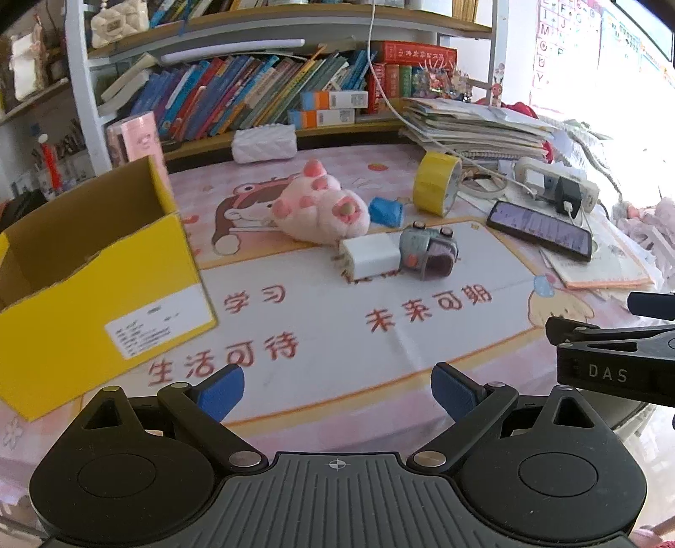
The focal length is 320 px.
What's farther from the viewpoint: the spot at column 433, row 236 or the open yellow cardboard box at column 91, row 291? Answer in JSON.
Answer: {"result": "spot at column 433, row 236"}
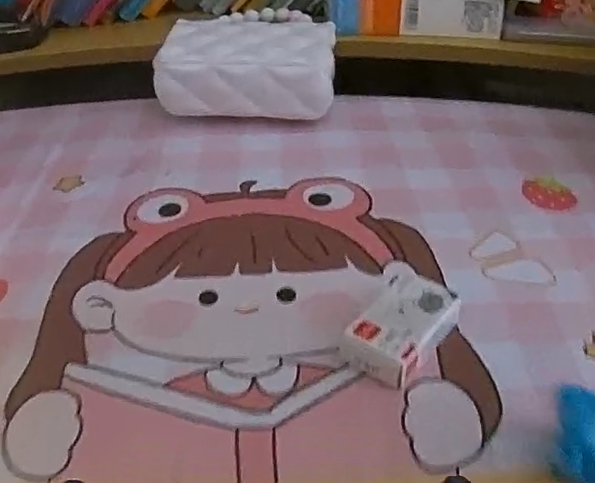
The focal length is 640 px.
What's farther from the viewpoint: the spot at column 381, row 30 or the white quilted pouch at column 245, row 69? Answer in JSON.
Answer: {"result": "spot at column 381, row 30"}
